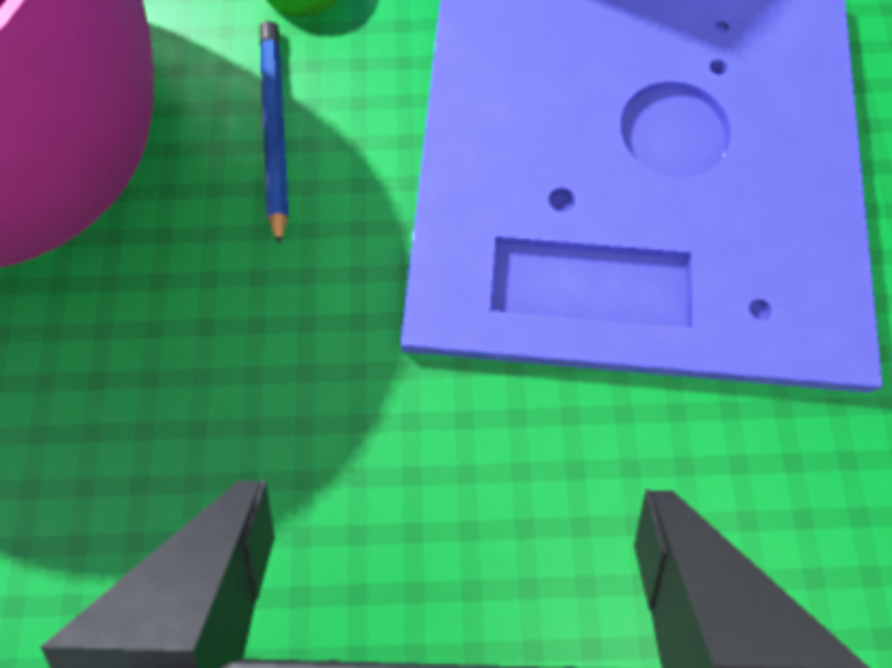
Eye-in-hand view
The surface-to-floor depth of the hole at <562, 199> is 0.7 centimetres.
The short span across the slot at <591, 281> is 3.1 centimetres.
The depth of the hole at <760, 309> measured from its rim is 0.5 centimetres.
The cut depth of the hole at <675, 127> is 0.6 centimetres.
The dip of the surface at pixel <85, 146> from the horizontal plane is 82°.
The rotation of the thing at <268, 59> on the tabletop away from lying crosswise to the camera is 83°.
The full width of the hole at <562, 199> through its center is 1.1 centimetres.
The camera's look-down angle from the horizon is 74°.
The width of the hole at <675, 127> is 4.5 centimetres.
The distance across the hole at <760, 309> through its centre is 0.8 centimetres.
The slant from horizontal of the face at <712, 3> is 0°.
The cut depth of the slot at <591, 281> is 0.7 centimetres.
